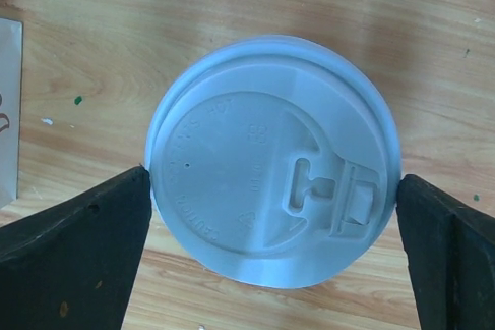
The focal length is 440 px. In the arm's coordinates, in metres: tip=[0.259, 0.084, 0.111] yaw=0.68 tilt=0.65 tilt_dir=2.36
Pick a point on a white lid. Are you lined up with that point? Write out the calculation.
White lid: pixel (271, 146)
Spot straight below the gripper: (273, 178)
Gap right in the picture ≈ 0.002 m
Gap up in the picture ≈ 0.015 m
Picture right, in the arm's axes = (cos(yaw), sin(yaw)) = (cos(0.68), sin(0.68)) = (0.778, 0.629)
Picture up, in the arm's axes = (-sin(yaw), cos(yaw)) = (-0.629, 0.778)
Move = gap right * picture right + gap up * picture up = 0.002 * (0.778, 0.629) + 0.015 * (-0.629, 0.778) = (-0.008, 0.013) m
New position = tip + move = (0.259, 0.084) + (-0.008, 0.013) = (0.251, 0.097) m
Length of the move = sqrt((-0.008)^2 + 0.013^2) = 0.015 m
Lined up (within 0.02 m)? 0.015 < 0.02, so yes
